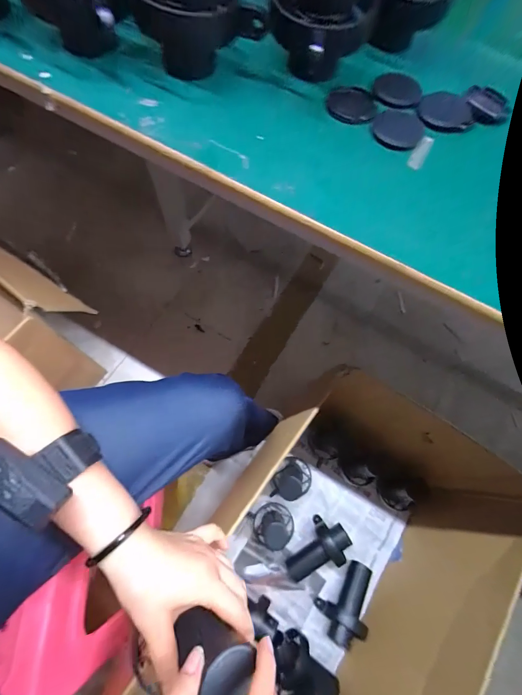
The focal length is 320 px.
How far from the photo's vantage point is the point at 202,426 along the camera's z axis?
417mm

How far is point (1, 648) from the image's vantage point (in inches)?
14.40

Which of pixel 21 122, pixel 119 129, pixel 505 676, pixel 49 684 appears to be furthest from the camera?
pixel 21 122

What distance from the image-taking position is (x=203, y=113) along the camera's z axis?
0.312 metres

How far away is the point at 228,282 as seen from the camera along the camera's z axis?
1126 millimetres

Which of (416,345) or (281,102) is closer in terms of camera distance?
(281,102)

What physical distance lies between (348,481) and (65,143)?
1.520 metres

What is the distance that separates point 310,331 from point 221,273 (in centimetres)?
40.5

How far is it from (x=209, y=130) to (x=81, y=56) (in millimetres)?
165

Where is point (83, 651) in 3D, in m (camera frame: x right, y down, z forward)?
(-0.245, 0.422, 0.443)

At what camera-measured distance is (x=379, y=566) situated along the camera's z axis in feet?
2.628

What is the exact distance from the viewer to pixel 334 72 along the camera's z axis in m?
0.336

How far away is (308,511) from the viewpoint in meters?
0.848

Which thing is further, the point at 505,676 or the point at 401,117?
the point at 505,676

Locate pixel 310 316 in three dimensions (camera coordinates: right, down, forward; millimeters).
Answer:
(192, -122, 1246)

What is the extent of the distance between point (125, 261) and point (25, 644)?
41.17 inches

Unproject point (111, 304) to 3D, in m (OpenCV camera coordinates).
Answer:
(-0.547, -0.158, 1.165)

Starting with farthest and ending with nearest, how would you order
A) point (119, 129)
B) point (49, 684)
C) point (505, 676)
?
1. point (505, 676)
2. point (49, 684)
3. point (119, 129)

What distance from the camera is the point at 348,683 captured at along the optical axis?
2.259 ft

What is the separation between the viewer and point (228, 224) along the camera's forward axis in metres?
1.090

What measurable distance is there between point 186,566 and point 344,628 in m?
0.646

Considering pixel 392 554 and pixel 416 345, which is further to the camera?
pixel 416 345

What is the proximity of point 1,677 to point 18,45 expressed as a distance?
2.229ft
